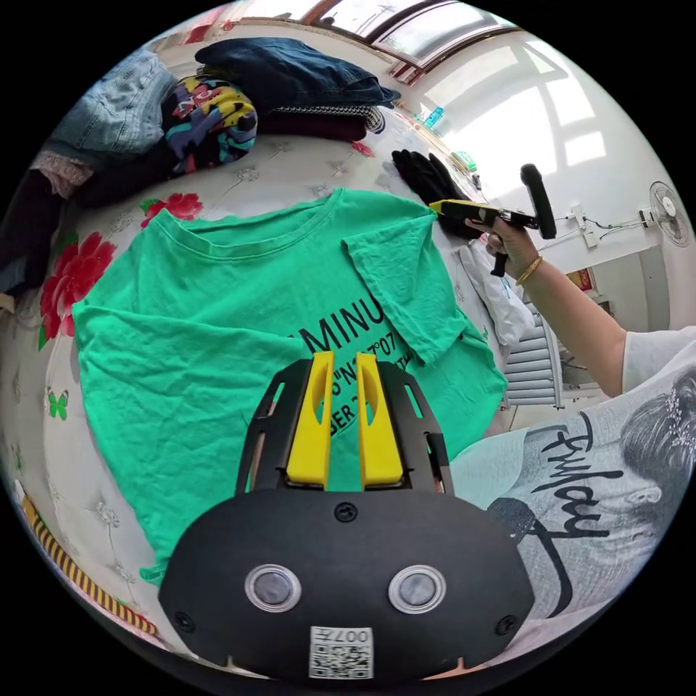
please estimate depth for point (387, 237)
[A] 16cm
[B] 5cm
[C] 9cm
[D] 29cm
[D]
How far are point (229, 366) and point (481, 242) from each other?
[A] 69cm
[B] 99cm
[A]
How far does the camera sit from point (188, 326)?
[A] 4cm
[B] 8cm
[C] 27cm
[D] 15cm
[D]
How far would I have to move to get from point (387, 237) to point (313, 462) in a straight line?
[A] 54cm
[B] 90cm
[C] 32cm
[C]
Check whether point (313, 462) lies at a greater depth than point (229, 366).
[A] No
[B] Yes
[A]
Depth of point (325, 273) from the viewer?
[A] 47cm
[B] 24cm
[B]
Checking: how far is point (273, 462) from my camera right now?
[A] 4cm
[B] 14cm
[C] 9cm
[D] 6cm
[D]
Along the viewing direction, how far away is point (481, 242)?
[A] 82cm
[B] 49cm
[B]
